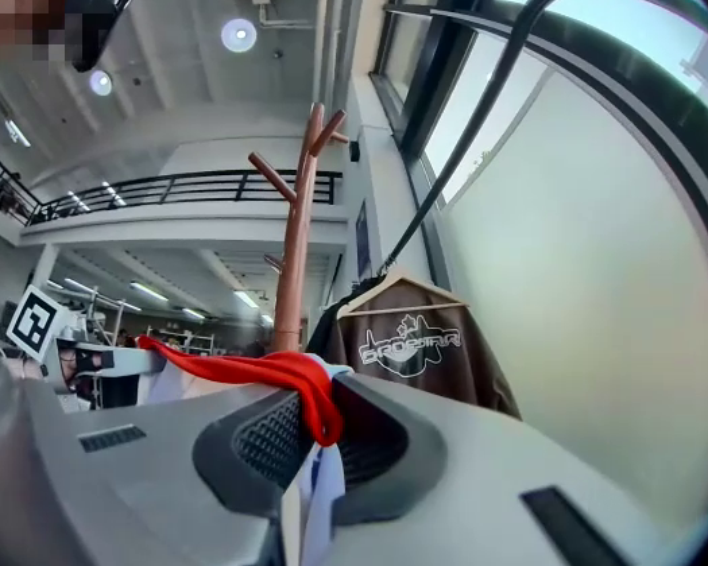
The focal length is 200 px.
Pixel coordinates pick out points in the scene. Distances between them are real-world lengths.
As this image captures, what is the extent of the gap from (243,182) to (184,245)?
3.950 feet

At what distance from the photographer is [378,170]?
118.5 centimetres

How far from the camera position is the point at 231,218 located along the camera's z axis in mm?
1993

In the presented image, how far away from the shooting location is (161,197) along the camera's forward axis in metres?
2.104

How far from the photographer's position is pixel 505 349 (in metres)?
0.632

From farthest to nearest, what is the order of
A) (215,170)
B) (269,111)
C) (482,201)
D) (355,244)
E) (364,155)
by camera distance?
(269,111) > (215,170) > (355,244) > (364,155) > (482,201)

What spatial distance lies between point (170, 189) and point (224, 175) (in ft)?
2.988

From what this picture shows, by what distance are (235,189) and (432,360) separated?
298.8 cm

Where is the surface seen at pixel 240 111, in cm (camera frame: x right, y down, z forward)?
(-219.9, -346.1, 290.7)

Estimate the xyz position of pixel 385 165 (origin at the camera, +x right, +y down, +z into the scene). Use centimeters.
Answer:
(21.8, -77.1, 122.0)

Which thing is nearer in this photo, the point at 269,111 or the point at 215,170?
the point at 215,170

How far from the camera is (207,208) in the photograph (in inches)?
75.69

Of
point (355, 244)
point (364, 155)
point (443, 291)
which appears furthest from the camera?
point (355, 244)

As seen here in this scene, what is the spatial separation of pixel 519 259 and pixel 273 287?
393.0 cm

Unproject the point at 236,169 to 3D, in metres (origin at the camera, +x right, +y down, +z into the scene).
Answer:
(-1.791, -1.767, 2.563)

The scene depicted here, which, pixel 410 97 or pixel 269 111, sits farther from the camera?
pixel 269 111

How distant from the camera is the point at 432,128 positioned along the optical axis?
1075mm

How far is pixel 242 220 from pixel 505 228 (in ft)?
7.623

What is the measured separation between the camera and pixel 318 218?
2146 mm

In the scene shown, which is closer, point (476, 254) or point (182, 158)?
point (476, 254)

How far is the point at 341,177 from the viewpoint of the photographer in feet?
8.933

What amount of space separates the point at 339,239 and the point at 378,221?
1182mm

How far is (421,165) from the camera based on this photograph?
123.1cm
